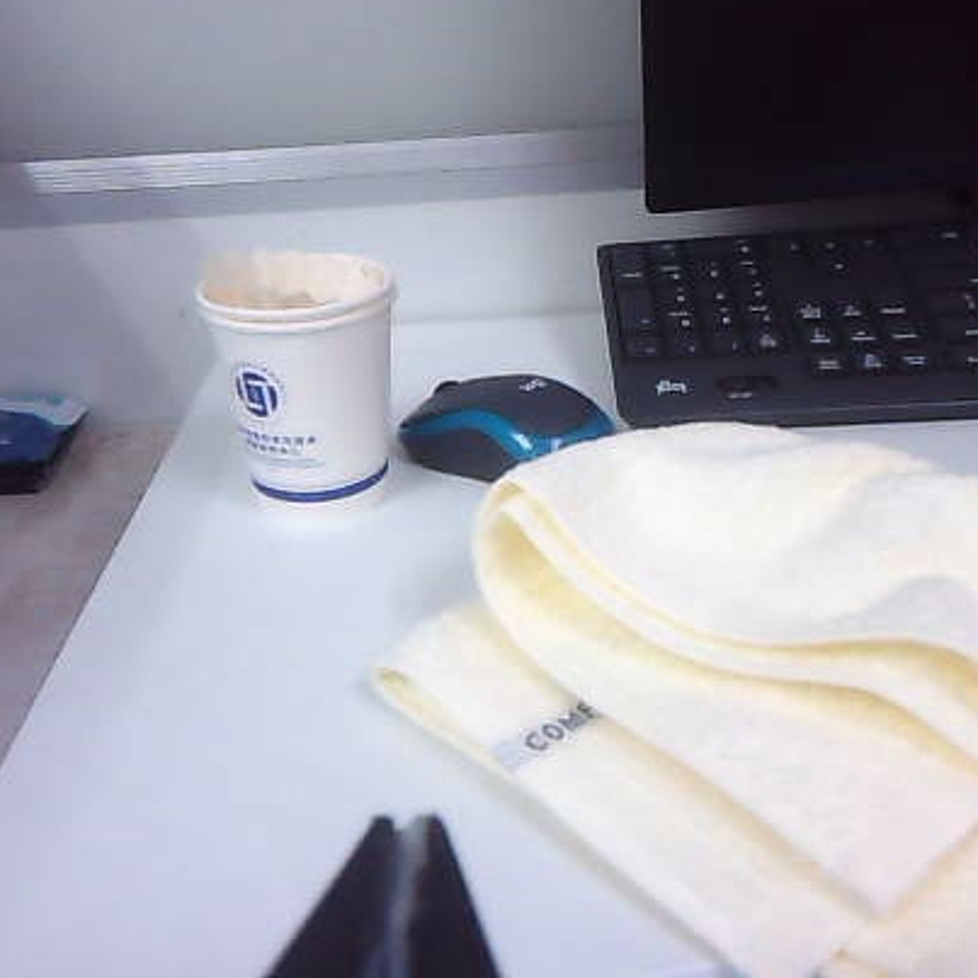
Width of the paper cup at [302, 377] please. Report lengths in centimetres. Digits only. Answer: 6
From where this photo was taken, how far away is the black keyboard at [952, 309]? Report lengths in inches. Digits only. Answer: 21
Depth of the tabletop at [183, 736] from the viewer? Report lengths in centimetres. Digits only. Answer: 32
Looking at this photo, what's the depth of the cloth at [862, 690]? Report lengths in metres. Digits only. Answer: 0.29
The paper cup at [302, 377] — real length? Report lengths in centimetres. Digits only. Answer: 10
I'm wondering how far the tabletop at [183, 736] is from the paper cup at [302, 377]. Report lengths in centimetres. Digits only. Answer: 13
